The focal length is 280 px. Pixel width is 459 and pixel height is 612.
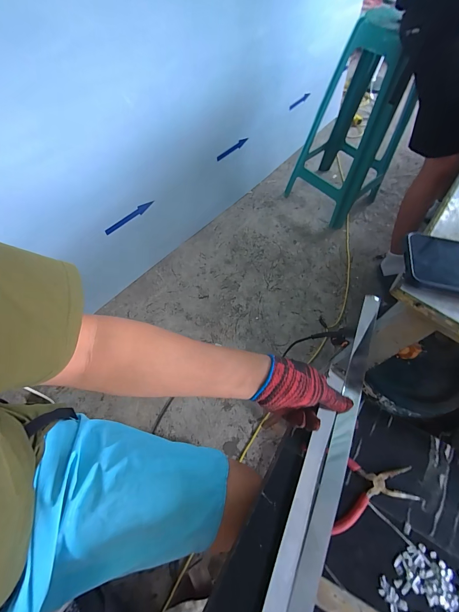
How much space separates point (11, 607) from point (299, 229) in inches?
57.99

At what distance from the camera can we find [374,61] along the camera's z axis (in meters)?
1.162

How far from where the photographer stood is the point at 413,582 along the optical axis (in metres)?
0.328

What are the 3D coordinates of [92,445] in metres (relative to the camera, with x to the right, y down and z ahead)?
(-0.223, 0.227, 0.450)

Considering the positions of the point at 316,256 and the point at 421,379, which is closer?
the point at 421,379

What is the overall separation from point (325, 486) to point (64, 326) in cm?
37.3

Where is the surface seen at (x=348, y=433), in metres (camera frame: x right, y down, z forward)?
(0.168, 0.178, 0.389)

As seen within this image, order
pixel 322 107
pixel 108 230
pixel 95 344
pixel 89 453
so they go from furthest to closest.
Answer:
pixel 322 107
pixel 108 230
pixel 89 453
pixel 95 344

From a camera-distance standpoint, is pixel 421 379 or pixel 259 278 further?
pixel 259 278

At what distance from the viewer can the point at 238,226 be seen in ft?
4.656

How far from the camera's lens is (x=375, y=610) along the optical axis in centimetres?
31.4

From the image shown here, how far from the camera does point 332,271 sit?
130.7cm

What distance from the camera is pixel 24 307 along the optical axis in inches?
8.62

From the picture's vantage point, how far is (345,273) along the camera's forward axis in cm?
130.5

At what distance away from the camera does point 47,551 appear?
36.2cm

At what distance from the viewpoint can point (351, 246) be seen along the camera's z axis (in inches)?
54.78

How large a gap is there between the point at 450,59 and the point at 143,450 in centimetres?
137.6

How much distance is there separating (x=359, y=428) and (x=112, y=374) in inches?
14.08

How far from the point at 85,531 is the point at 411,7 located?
5.011 feet

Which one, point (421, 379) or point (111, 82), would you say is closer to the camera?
point (421, 379)

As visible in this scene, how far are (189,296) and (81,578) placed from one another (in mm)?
907

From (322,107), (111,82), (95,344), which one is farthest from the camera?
(322,107)

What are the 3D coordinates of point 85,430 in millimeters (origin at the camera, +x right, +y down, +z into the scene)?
(-237, 205, 454)
